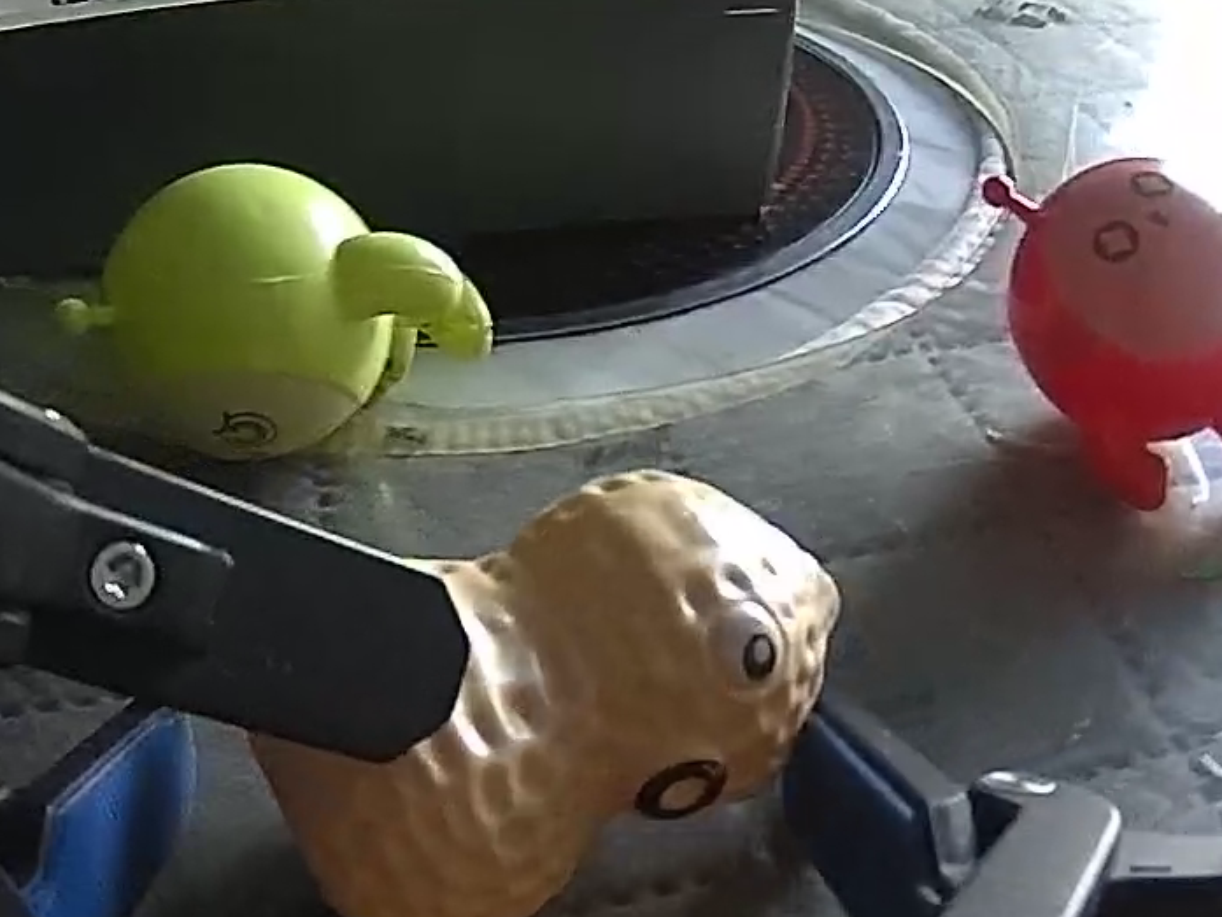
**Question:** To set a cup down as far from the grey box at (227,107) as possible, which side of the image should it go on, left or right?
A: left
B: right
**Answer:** B

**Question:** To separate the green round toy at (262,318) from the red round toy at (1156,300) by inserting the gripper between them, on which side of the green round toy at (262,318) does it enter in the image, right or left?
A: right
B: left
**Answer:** A

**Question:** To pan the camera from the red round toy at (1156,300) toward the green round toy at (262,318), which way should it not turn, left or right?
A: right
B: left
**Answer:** A

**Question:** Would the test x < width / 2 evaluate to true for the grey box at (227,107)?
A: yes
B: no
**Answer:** A

